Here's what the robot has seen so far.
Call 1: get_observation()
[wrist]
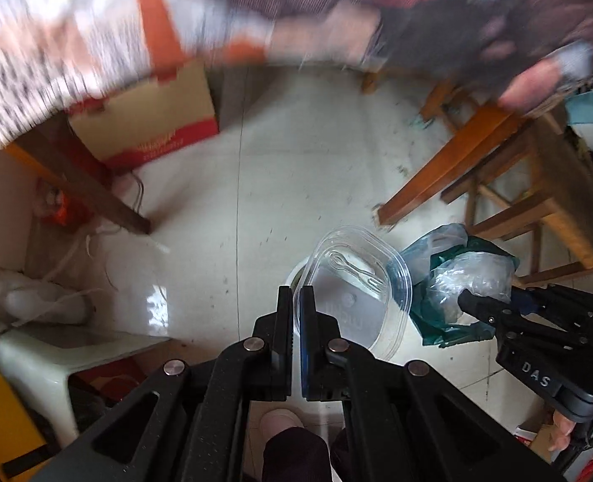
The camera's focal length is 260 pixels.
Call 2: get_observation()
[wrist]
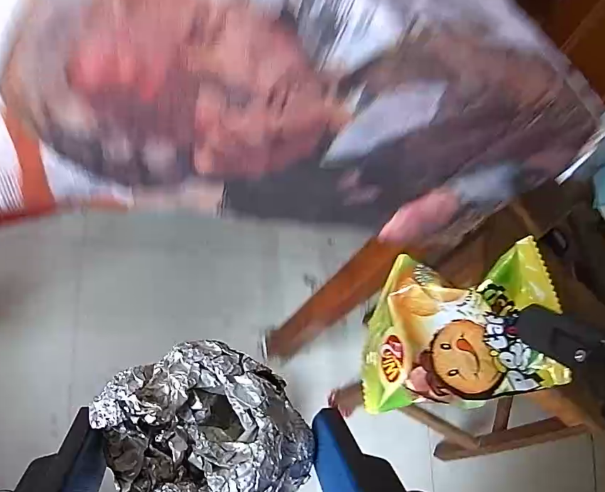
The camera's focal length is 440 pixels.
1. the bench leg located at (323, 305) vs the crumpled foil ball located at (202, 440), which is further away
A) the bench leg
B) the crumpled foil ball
A) the bench leg
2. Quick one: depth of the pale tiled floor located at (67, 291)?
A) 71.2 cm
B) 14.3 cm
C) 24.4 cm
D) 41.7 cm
A) 71.2 cm
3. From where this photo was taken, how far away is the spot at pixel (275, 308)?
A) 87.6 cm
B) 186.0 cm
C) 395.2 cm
A) 87.6 cm
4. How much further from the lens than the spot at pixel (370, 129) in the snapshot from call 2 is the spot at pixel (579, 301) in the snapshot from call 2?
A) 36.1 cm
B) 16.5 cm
A) 36.1 cm
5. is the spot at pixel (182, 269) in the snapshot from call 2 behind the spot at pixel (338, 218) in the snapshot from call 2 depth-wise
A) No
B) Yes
B) Yes
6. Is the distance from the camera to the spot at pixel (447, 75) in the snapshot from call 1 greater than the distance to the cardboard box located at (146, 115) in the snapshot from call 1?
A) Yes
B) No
B) No
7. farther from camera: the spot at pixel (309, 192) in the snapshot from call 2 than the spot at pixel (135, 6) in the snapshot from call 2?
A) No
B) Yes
B) Yes
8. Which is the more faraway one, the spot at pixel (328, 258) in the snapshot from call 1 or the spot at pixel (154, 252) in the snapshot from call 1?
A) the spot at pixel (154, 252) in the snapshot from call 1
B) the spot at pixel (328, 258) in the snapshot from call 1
A) the spot at pixel (154, 252) in the snapshot from call 1
